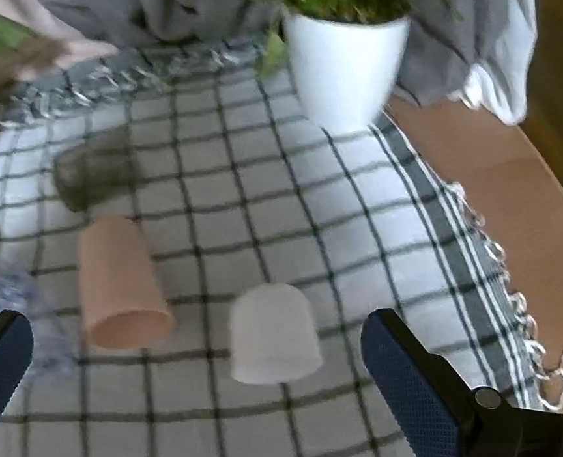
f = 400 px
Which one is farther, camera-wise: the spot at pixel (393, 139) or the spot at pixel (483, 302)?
The spot at pixel (393, 139), by depth.
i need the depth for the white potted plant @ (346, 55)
Roughly 37.5 centimeters from the viewpoint.
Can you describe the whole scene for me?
A white cloth with dark checked lines and a fringed edge is spread over a brown surface, and a pinkish cup, a white rounded object, a see-through grey cup and a clear bluish item rest on it. A white pot with a green plant stands at the back near some bunched grey fabric. Two dark gripper fingers reach in from the lower left and lower right.
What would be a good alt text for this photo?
A few cups and a potted plant sit on a black-and-white checked cloth, with dark gripper fingers at the edges.
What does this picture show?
It shows a pinkish cup lying on its side, a white cup-like object, a see-through grey cup and a green plant in a white pot, all on a checked cloth.
